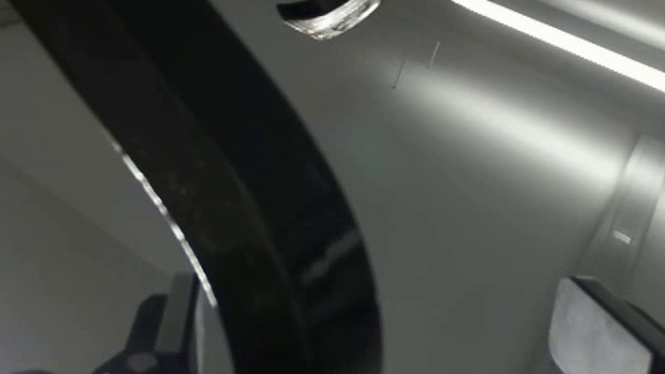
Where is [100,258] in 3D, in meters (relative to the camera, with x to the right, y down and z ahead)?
(-0.414, 0.127, 1.098)

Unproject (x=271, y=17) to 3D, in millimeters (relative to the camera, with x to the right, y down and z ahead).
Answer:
(-350, -951, 3628)

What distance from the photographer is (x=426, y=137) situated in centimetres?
293.8

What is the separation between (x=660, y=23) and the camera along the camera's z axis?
212.72 inches

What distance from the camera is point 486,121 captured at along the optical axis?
10.689ft

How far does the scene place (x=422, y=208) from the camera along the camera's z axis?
2.458 m

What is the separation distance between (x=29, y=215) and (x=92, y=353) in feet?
1.138

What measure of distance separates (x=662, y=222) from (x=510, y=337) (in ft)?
4.049

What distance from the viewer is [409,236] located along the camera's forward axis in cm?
229.9

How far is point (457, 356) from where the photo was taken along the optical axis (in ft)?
6.173

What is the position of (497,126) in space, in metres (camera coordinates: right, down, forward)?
(0.778, -0.286, 3.229)

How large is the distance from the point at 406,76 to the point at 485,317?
1690 millimetres

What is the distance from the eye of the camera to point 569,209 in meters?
2.756

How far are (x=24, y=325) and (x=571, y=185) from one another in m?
2.506

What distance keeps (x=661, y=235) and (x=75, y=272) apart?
2.468m

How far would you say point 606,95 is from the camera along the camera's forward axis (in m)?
2.756

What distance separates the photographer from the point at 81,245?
1.110m

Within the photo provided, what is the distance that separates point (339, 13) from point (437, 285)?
6.095 ft
